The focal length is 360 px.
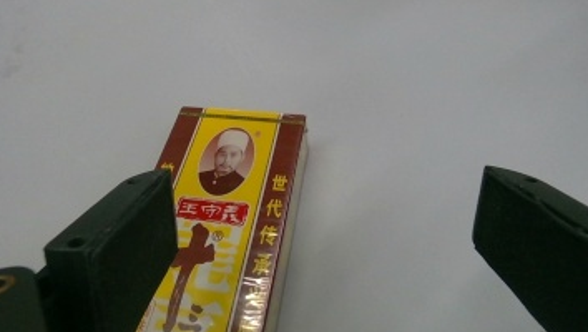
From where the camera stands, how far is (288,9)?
23.7cm

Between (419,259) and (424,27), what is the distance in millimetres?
144

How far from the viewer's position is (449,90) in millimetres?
189

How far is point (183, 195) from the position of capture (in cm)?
14.0

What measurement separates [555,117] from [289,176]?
0.135m

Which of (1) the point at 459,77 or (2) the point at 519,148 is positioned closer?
(2) the point at 519,148

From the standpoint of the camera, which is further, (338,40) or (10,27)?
(10,27)

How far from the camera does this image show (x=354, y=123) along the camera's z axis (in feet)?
0.597

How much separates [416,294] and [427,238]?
24 mm

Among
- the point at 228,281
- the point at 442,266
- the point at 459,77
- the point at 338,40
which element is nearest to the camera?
the point at 228,281

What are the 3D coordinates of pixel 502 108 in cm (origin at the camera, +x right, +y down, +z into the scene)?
(10.3, -2.8, 17.9)

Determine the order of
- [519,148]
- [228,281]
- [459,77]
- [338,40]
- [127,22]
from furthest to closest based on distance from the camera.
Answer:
[127,22] → [338,40] → [459,77] → [519,148] → [228,281]

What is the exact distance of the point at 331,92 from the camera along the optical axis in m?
0.195

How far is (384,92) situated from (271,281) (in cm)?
11.9

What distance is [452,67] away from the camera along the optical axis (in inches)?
7.76

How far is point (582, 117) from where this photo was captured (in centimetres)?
17.3

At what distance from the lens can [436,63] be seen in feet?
0.655

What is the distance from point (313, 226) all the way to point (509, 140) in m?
0.101

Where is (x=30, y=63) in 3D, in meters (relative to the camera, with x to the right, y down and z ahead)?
(-0.171, -0.067, 0.230)

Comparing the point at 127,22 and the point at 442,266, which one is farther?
the point at 127,22

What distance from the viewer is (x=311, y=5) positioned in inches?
9.34

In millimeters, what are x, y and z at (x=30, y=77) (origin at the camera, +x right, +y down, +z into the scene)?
(-166, -56, 222)

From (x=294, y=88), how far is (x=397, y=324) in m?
0.126
